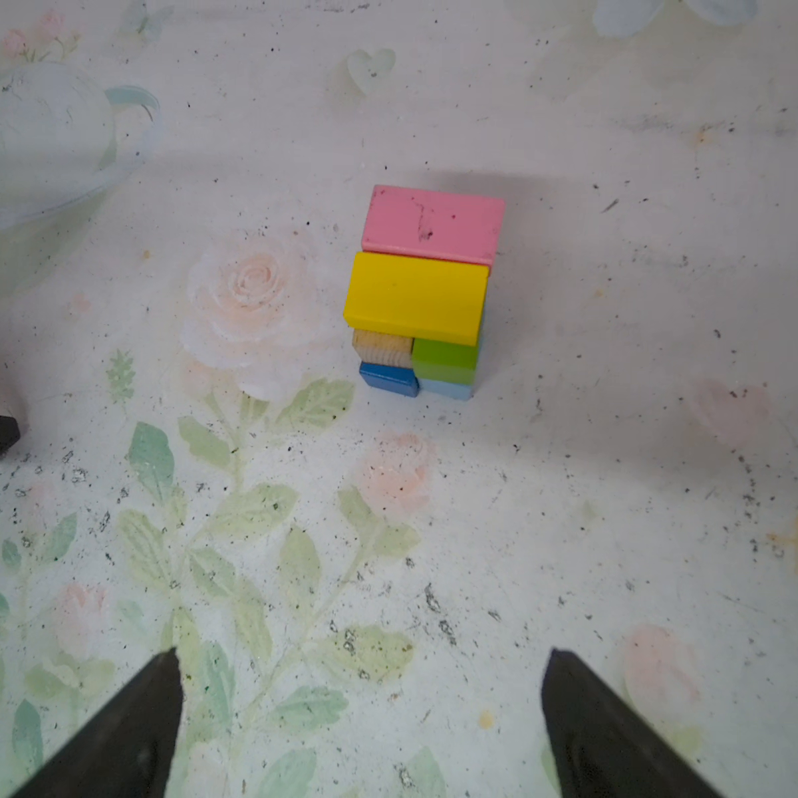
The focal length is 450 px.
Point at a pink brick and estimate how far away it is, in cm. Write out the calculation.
Pixel: (435, 225)
Opposite edges: (367, 216), (499, 233)
Size in pixels = √((499 - 367)² + (233 - 216)²) = 133 px
Physical size ≈ 6.0 cm
Distance from the camera = focal length × physical size / size in pixels = 450 × 6.0 / 133 = 20.3 cm
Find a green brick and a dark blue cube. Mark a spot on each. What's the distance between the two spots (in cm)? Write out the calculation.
Green brick: pixel (443, 361), depth ≈ 20.5 cm
Dark blue cube: pixel (386, 378), depth ≈ 23.9 cm
Gap across the image ≈ 2.5 cm
Depth gap = 23.9 - 20.5 = 3.4 cm
Total distance = √(gap across the image² + depth gap²) = √(2.5² + 3.4²) = 4.2 cm
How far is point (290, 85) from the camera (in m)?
0.315
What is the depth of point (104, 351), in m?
0.314
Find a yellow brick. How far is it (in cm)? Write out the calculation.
Pixel: (412, 297)
Opposite edges: (349, 288), (483, 306)
Size in pixels = √((483 - 349)² + (306 - 288)²) = 135 px
Physical size ≈ 5.9 cm
Distance from the camera = focal length × physical size / size in pixels = 450 × 5.9 / 135 = 19.7 cm
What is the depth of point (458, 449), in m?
0.255
